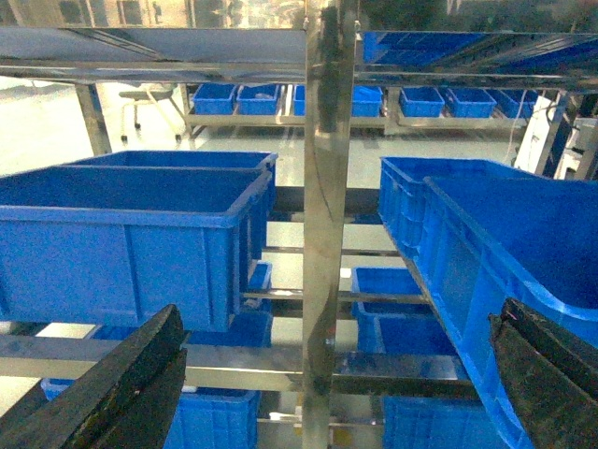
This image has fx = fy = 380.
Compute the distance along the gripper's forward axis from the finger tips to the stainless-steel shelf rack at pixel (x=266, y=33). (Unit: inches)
10.1 in
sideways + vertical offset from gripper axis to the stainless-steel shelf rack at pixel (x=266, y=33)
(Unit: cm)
left by 3.8 cm and up by 5.6 cm
